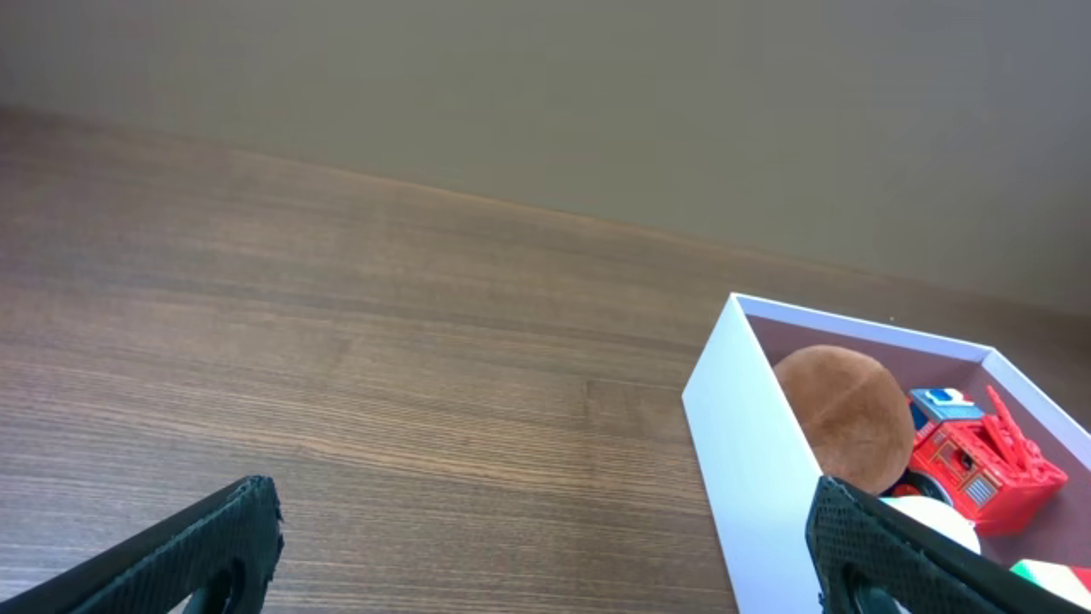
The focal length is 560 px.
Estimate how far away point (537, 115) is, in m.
0.575
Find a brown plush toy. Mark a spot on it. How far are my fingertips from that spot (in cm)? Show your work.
Where the fingertips would meet: pixel (541, 504), depth ≈ 9.5 cm
Brown plush toy: pixel (842, 391), depth ≈ 31.6 cm
Ahead = object depth - fingertip depth = 31.6 - 9.5 = 22.1 cm
Right of the fingertips ≈ 17.1 cm
Down from the fingertips ≈ 1.4 cm
Distance = √(ahead² + right² + down²) = √(22.1² + 17.1² + 1.4²) = 28.0 cm
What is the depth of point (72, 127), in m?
0.537
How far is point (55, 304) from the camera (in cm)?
34.0
